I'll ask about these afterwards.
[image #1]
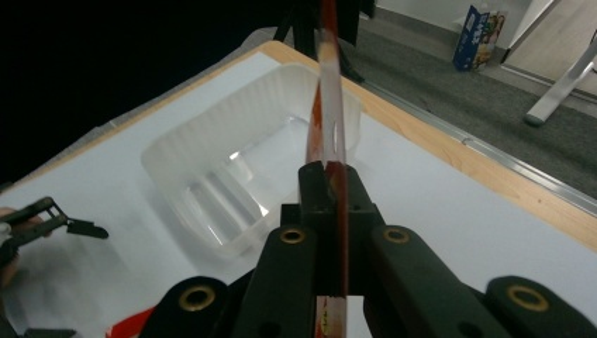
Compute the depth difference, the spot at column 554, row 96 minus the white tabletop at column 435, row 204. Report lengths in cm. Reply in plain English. The spot at column 554, row 96 is more remote from the camera than the white tabletop at column 435, row 204 by 91.6 cm.
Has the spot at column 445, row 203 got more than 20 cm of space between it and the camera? Yes
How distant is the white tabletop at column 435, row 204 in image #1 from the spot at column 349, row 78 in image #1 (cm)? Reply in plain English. Straight-line distance, the spot at column 349, row 78 in image #1 to the white tabletop at column 435, row 204 in image #1: 124.4 cm.
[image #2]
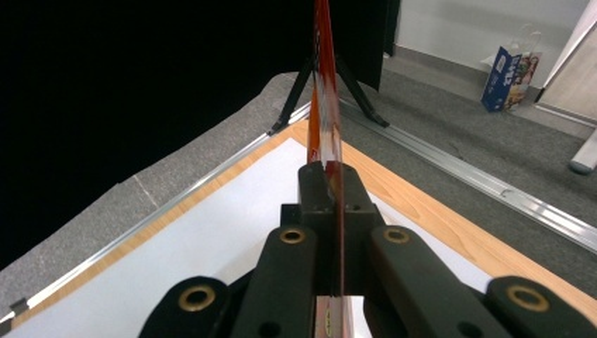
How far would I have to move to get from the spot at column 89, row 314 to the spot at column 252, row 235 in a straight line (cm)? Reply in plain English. Measured in 3D, the distance from the spot at column 89, row 314 to the spot at column 252, row 235 is 22.7 cm.
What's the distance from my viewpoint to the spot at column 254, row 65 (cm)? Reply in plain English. Relative to the camera, the spot at column 254, row 65 sits at a depth of 132.0 cm.
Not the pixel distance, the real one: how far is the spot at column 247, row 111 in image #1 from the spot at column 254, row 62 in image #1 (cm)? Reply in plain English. A straight line from the spot at column 247, row 111 in image #1 to the spot at column 254, row 62 in image #1 would be 20.5 cm long.
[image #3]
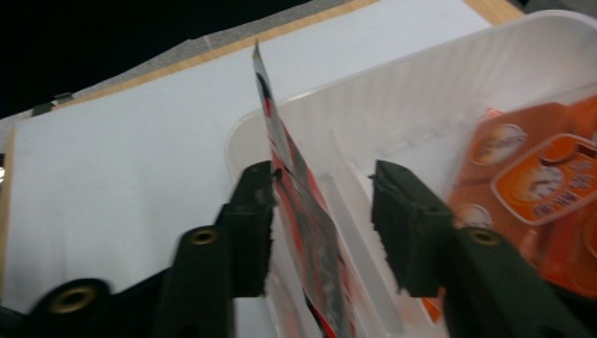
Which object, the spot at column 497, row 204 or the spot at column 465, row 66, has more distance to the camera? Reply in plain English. Out of the spot at column 497, row 204 and the spot at column 465, row 66, the one further from the camera is the spot at column 465, row 66.
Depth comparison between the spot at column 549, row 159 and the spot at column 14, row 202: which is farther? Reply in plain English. Checking the spot at column 549, row 159 against the spot at column 14, row 202, the farther from the camera turns out to be the spot at column 14, row 202.
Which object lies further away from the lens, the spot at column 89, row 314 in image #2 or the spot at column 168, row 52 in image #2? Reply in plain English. Of the spot at column 89, row 314 in image #2 and the spot at column 168, row 52 in image #2, the one farther from the camera is the spot at column 168, row 52 in image #2.
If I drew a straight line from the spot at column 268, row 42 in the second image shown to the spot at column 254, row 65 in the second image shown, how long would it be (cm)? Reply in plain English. Measured in 3D, the distance from the spot at column 268, row 42 in the second image shown to the spot at column 254, row 65 in the second image shown is 11.1 cm.
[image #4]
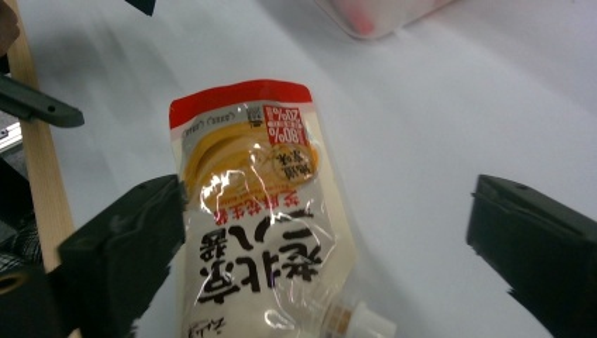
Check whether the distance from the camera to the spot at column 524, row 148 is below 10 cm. No
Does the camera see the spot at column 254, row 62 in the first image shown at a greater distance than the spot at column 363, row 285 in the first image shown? Yes
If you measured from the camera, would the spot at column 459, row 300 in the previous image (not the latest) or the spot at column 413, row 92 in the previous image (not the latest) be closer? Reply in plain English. Of the spot at column 413, row 92 in the previous image (not the latest) and the spot at column 459, row 300 in the previous image (not the latest), the one nearer the lens is the spot at column 459, row 300 in the previous image (not the latest).
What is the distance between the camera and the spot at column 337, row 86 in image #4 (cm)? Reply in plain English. The spot at column 337, row 86 in image #4 sits 20.8 cm from the camera.
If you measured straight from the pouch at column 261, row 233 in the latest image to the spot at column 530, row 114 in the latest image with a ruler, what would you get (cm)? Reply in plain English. The spot at column 530, row 114 in the latest image lies at a distance from the pouch at column 261, row 233 in the latest image of about 17.6 cm.
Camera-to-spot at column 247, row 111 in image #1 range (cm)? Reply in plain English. The camera is separated from the spot at column 247, row 111 in image #1 by 41.1 cm.
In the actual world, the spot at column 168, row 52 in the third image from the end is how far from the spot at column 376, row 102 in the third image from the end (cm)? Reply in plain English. As the crow flies, the spot at column 168, row 52 in the third image from the end to the spot at column 376, row 102 in the third image from the end is 100.3 cm.
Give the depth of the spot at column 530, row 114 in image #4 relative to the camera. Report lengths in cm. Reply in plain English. The spot at column 530, row 114 in image #4 is at a depth of 18.6 cm.
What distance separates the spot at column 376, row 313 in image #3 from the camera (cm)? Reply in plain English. The spot at column 376, row 313 in image #3 lies at roughly 20.2 cm from the camera.
